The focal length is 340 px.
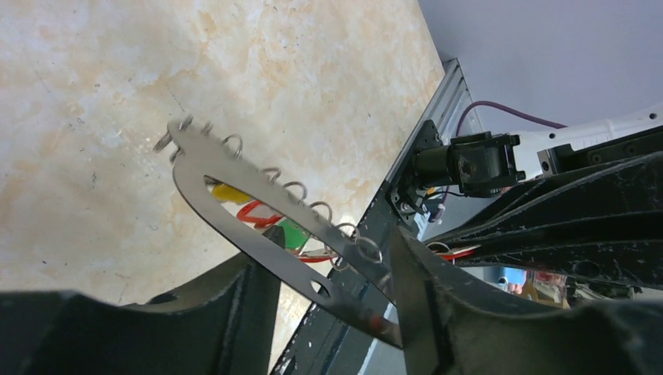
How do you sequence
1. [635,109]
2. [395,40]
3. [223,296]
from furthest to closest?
[635,109]
[395,40]
[223,296]

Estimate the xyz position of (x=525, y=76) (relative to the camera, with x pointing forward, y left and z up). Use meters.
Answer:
(0.660, -0.371, 0.220)

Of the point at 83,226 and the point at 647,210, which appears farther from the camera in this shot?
the point at 83,226

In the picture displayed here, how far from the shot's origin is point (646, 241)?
0.426 ft

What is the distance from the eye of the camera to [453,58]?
0.708 m

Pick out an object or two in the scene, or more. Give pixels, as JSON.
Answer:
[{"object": "keyring", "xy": [240, 147]}]

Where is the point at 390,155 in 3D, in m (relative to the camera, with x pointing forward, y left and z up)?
(0.504, -0.080, 0.047)

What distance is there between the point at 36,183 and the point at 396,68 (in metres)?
0.472

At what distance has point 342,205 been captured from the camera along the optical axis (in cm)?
41.8

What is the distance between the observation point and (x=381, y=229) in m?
0.471

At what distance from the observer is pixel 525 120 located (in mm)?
720

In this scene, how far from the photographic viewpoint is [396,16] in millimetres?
544

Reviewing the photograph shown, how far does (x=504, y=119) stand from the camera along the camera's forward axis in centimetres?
74.5

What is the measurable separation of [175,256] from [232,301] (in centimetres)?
22.0

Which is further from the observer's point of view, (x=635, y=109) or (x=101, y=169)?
(x=635, y=109)

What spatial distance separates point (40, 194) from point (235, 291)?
0.673 feet

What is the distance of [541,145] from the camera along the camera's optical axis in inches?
16.42

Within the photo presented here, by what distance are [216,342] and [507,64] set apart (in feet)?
2.469
